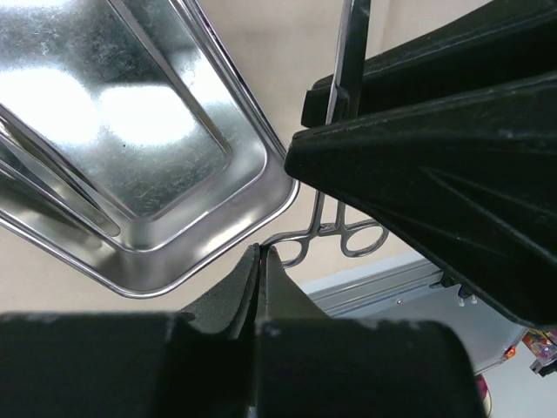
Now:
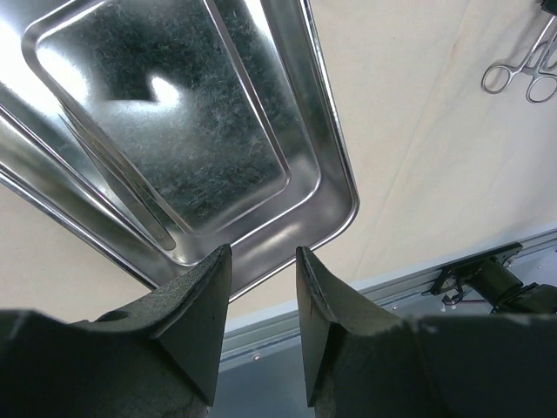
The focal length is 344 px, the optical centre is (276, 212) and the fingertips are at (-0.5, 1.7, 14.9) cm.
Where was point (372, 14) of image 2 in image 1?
out of view
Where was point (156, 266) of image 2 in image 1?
[99, 253]
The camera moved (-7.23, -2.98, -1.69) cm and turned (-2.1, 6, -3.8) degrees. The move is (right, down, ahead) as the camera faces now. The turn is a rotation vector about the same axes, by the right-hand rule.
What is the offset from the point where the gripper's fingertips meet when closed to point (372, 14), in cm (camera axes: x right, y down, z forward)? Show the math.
In image 1: out of view, so can't triangulate
Estimated depth ≈ 21.8 cm
Right of the camera ≈ 6.1 cm
Down from the camera ≈ -12.8 cm
Offset = (right, down, depth) − fingertips = (6.1, -12.8, 21.8) − (-0.5, 1.7, 14.9) = (6.6, -14.5, 6.9) cm
Between the fingers? no
